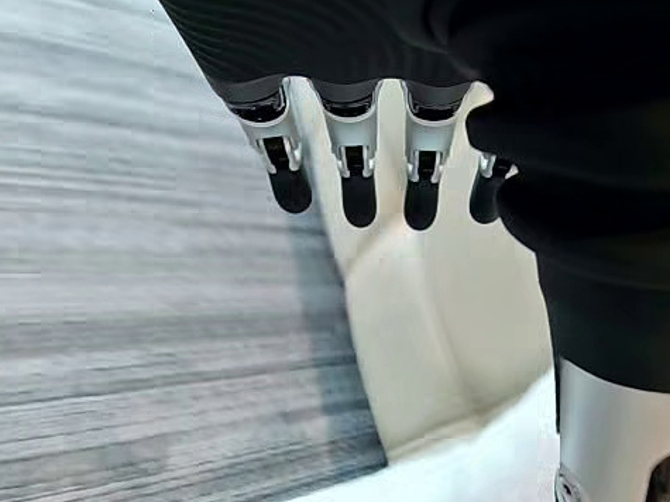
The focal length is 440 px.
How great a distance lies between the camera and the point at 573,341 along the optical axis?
0.059 metres

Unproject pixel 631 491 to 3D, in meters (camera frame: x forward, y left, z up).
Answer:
(0.061, -0.047, -0.038)

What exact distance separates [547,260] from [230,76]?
0.077 m

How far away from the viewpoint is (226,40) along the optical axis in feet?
0.296

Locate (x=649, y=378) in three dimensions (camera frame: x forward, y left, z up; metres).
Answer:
(0.051, -0.040, -0.016)

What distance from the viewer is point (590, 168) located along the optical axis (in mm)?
48

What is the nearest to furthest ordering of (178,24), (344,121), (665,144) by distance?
(665,144) < (178,24) < (344,121)

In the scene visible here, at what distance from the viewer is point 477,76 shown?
0.063 metres

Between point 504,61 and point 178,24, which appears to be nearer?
point 504,61

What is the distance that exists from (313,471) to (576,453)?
0.409 metres

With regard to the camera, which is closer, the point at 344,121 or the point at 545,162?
the point at 545,162

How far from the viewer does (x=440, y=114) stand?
147 mm

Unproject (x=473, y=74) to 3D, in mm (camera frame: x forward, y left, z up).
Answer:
(63, -19, 24)

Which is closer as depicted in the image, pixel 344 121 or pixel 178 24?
pixel 178 24

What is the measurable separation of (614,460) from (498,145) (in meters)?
0.051

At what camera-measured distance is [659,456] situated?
0.057 m

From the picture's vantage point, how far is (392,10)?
68 mm

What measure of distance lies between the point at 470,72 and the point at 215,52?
54 millimetres

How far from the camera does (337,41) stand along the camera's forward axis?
8.3cm

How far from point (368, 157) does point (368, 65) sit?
94 mm

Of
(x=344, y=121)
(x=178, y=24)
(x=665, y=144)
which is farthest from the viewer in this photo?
(x=344, y=121)

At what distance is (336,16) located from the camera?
0.077 m

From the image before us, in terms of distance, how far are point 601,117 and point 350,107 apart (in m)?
0.116
